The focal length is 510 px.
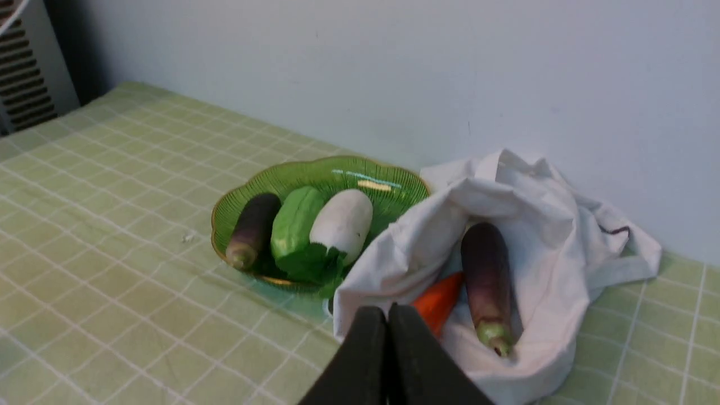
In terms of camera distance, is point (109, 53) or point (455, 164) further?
point (109, 53)

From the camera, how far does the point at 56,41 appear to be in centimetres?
88.9

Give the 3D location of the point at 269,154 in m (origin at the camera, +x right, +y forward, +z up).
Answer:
(-0.151, 0.764, 0.085)

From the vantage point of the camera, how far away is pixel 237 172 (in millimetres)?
721

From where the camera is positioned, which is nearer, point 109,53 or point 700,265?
point 700,265

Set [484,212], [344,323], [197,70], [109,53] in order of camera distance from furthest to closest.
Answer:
[109,53]
[197,70]
[484,212]
[344,323]

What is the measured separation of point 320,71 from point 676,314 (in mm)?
511

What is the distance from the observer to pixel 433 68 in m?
0.597

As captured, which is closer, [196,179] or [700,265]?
[700,265]

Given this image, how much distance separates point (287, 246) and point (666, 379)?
352mm

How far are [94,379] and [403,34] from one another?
0.470 meters

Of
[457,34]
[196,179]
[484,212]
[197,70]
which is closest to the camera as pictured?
[484,212]

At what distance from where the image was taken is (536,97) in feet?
1.778

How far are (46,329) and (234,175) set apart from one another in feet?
1.010

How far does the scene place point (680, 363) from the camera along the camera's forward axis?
433 mm

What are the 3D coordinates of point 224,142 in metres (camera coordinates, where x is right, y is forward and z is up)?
(-0.231, 0.804, 0.110)

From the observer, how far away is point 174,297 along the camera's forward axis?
51.2 centimetres

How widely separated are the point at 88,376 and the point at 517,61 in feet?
1.642

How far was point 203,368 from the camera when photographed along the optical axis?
437mm

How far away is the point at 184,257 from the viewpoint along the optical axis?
1.851 feet

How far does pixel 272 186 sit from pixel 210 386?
0.266 metres

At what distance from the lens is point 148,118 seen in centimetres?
88.1

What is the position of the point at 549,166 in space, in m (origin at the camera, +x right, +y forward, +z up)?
(0.198, 0.568, 0.051)
